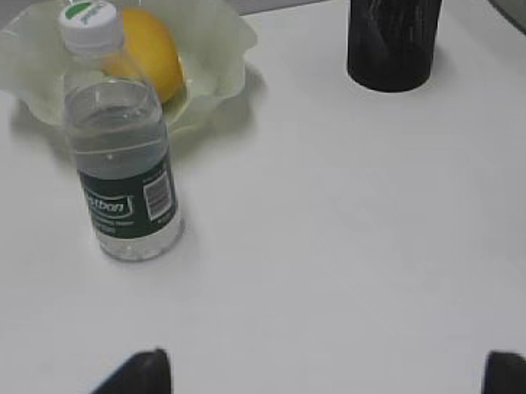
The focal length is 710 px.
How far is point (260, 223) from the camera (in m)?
0.51
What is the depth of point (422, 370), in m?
0.43
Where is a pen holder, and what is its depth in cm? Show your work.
Pixel: (393, 9)
Edges: (350, 16), (437, 19)
Size in pixels = √((437 − 350)² + (19 − 16)²) = 87 px
True size ≈ 7.3 cm
Distance = focal length × true size / size in pixels = 710 × 7.3 / 87 = 59.6 cm
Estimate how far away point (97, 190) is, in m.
0.44
